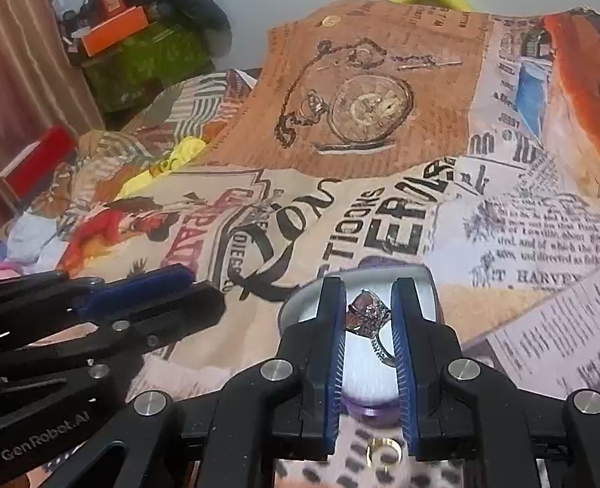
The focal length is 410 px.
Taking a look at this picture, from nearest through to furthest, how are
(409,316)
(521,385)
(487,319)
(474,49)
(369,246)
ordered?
(409,316)
(521,385)
(487,319)
(369,246)
(474,49)

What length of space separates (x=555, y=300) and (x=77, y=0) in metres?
2.03

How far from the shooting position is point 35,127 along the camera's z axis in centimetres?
153.6

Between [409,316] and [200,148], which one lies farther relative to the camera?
[200,148]

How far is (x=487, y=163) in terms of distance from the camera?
1.333 feet

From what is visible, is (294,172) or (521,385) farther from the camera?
(294,172)

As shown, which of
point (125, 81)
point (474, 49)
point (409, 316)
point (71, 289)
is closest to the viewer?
point (409, 316)

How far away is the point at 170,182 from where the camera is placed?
1.823ft

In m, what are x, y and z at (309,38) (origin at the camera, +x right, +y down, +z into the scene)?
(0.009, -0.354, 0.645)

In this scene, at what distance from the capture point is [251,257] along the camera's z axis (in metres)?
0.37

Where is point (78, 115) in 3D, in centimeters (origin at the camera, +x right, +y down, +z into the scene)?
(-107.5, -56.2, 167.2)

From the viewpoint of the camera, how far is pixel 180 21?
1.51m

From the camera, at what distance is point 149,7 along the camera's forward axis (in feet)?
4.45

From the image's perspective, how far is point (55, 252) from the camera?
0.73m

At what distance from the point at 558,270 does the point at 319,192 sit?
0.818 ft

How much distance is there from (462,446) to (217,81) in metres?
1.16

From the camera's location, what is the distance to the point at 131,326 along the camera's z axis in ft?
0.45

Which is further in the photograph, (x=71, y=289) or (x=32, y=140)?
(x=32, y=140)

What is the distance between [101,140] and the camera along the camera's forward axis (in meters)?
1.02

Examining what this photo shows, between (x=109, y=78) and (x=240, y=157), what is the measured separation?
4.330ft

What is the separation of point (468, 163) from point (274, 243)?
0.23 meters

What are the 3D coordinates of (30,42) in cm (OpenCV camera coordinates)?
(-128.3, -83.9, 139.8)

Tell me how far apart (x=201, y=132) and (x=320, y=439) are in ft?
3.35
